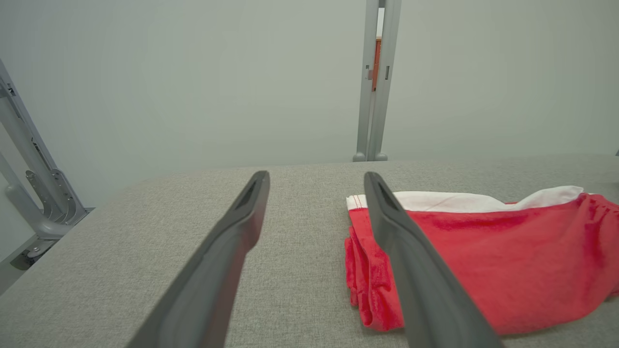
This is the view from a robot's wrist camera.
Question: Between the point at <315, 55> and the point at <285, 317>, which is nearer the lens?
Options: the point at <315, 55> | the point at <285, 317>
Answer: the point at <285, 317>

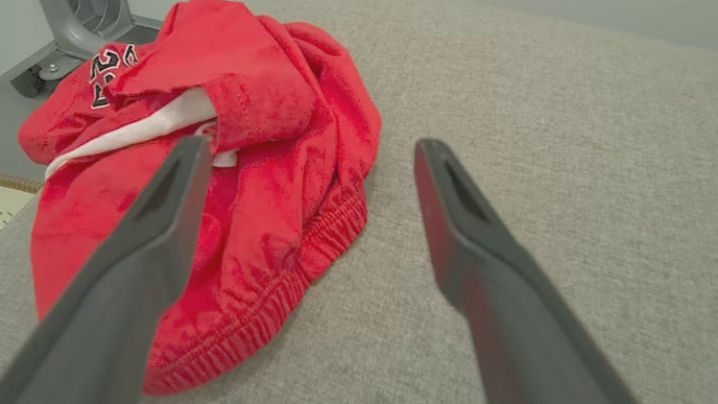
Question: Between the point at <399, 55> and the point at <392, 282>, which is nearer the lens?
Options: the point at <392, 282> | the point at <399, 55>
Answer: the point at <392, 282>

